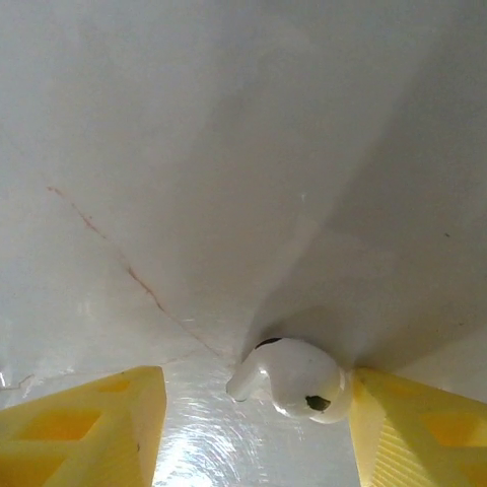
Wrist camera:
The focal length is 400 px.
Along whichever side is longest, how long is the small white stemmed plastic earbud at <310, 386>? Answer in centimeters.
roughly 2.6 centimetres
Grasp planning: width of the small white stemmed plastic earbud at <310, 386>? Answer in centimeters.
roughly 1.5 centimetres
